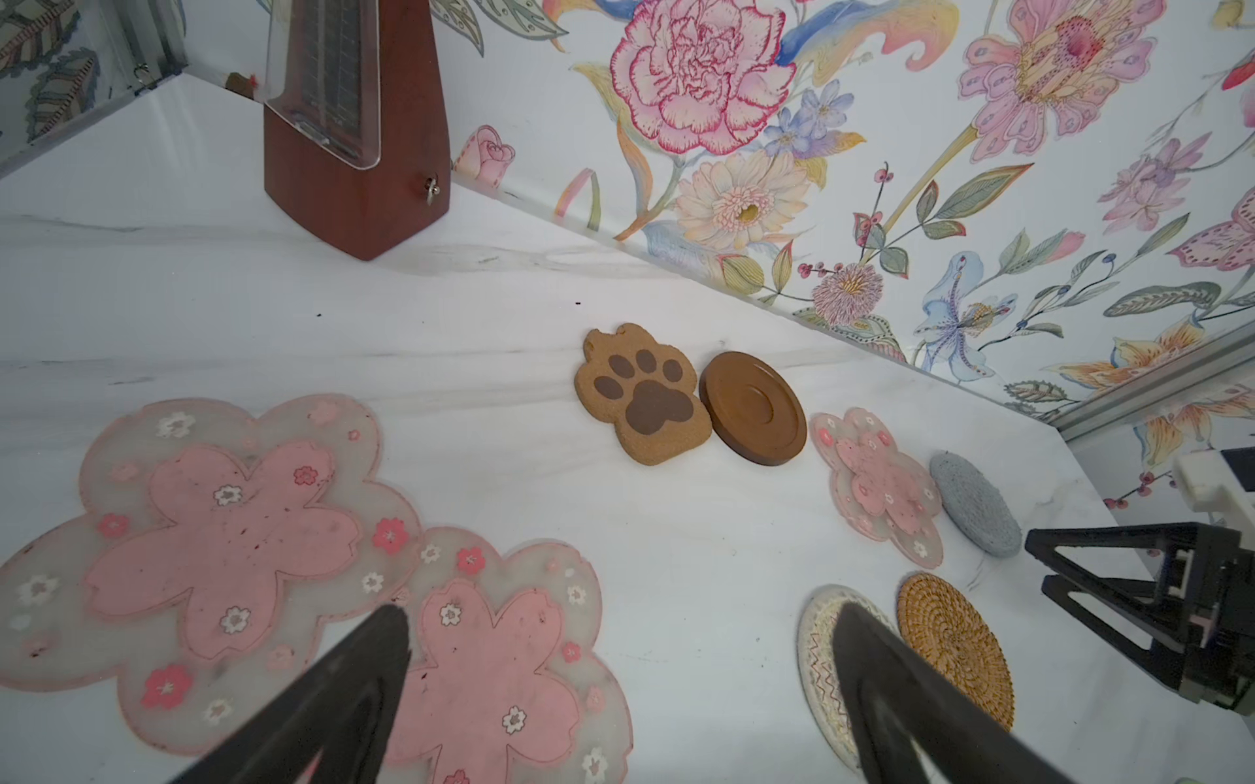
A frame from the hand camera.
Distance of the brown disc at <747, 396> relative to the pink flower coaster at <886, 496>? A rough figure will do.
16 centimeters.
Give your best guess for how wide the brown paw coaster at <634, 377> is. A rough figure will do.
12 centimeters.
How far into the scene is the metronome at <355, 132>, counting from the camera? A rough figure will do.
28 centimeters.
